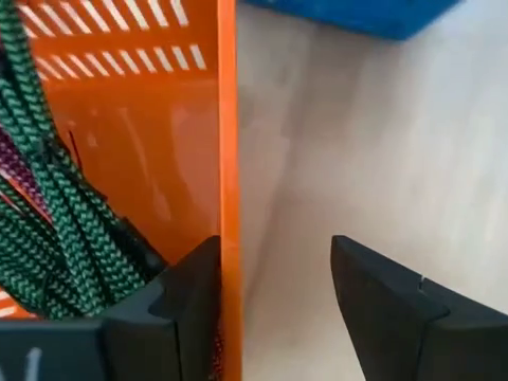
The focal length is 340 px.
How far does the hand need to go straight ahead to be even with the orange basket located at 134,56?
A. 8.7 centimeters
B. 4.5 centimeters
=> B. 4.5 centimeters
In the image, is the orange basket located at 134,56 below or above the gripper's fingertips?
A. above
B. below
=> A. above
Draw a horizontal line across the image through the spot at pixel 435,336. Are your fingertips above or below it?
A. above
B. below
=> A. above
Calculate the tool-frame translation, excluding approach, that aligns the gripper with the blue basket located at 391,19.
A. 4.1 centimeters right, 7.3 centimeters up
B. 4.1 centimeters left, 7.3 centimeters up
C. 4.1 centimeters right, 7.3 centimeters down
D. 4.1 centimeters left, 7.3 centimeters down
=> A. 4.1 centimeters right, 7.3 centimeters up
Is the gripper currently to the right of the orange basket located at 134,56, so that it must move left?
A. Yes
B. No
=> A. Yes
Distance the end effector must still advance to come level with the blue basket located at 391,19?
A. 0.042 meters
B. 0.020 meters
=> A. 0.042 meters
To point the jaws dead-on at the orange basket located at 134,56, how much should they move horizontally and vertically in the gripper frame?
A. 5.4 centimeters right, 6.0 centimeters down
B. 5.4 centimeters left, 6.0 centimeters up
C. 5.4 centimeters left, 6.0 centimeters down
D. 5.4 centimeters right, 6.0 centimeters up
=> B. 5.4 centimeters left, 6.0 centimeters up
